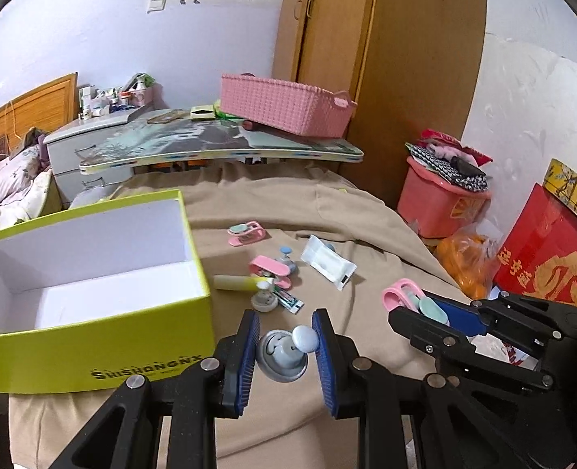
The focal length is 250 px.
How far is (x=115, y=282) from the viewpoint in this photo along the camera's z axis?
23.3 cm

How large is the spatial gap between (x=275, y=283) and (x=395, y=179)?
0.702 m

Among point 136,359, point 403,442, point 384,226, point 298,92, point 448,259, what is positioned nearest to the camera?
point 403,442

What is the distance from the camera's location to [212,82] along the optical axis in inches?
43.55

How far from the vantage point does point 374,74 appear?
54.7 centimetres

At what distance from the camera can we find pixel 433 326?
115mm

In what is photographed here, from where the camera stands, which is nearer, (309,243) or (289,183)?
(309,243)

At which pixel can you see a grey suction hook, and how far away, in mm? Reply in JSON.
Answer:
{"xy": [284, 354], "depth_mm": 92}

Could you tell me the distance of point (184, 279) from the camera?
258 mm

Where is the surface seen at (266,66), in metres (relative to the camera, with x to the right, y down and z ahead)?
(-0.119, -0.927, 1.146)

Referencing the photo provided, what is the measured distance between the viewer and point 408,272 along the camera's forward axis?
1.056ft

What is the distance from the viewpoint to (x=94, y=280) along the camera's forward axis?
0.741ft

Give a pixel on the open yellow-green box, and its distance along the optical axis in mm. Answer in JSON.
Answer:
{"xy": [98, 348], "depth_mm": 111}

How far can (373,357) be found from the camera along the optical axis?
8.28 inches

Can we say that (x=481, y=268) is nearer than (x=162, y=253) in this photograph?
No

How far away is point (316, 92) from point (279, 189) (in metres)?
0.196

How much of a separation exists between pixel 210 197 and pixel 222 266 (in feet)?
0.555

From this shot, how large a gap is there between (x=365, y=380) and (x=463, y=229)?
0.819m

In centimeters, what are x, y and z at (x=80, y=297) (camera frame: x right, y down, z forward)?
(-23.6, 6.7, 20.1)
